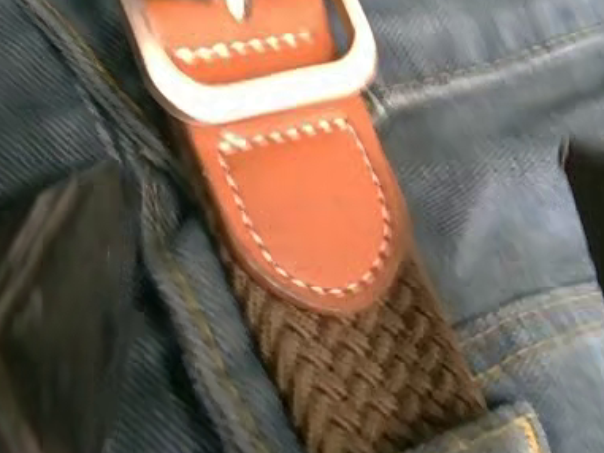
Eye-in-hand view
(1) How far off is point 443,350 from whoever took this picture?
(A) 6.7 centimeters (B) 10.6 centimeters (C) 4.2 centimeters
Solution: B
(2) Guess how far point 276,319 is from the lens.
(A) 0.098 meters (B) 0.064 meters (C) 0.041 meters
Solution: A
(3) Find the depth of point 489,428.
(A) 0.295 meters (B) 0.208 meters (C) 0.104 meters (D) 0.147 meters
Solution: C
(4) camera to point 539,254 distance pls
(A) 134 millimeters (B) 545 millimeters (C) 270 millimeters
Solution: A
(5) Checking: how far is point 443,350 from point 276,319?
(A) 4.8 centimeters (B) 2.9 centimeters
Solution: B
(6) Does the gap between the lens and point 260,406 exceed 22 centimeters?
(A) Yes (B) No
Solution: B
